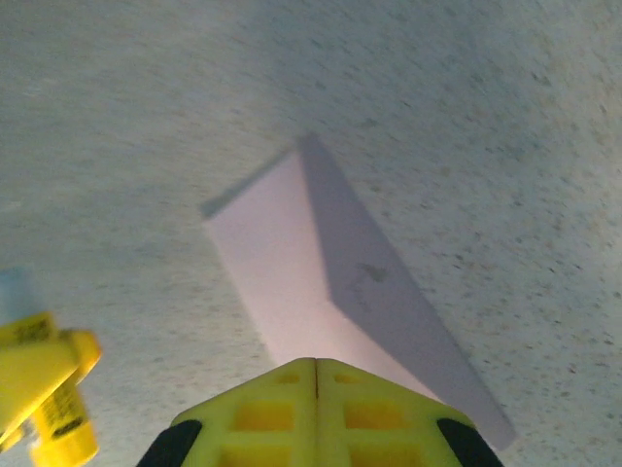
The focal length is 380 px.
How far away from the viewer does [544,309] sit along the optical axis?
203mm

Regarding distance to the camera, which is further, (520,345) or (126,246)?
(126,246)

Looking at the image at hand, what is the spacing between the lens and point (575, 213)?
200 mm

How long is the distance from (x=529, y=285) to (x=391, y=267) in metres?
0.076

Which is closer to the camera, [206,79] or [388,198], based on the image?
[388,198]

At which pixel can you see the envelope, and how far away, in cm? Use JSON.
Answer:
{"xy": [282, 263], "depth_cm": 26.8}

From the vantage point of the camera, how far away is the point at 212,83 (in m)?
0.306

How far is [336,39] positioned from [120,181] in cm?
22.1

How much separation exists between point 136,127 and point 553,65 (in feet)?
1.042

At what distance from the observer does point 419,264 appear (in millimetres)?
231

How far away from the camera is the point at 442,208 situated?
228mm

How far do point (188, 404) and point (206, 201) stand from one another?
0.516ft

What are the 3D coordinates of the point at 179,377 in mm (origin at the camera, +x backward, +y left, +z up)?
(-297, 104, -109)

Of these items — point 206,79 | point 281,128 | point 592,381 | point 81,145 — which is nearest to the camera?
point 592,381

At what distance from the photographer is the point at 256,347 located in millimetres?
271

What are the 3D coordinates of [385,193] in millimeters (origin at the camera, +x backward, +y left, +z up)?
(-242, -46, 28)

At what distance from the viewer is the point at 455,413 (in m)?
0.064

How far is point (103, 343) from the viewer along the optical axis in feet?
1.094
